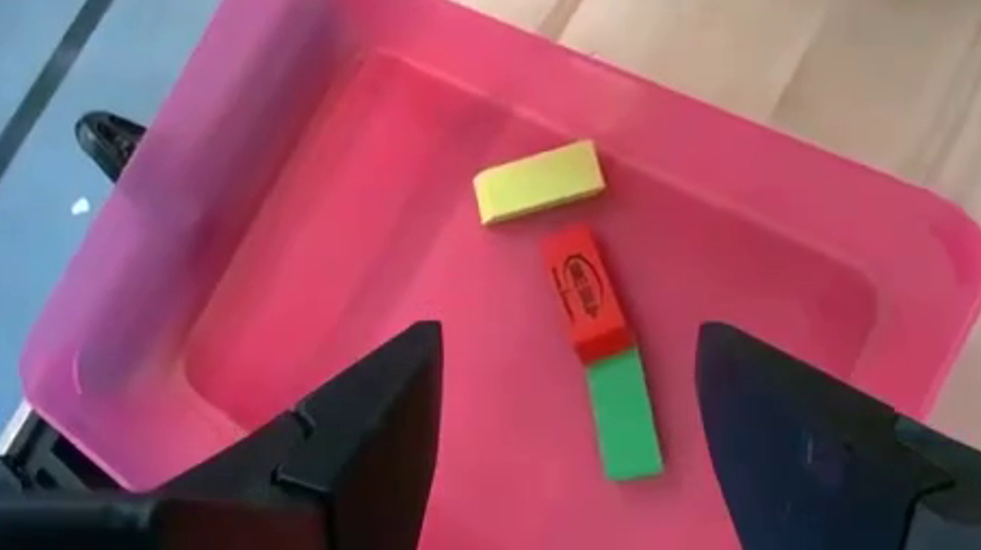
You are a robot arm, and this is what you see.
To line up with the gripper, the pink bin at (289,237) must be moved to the right in this image.
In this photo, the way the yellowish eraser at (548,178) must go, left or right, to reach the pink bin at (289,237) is left.
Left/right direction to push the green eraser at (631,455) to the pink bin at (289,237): left.
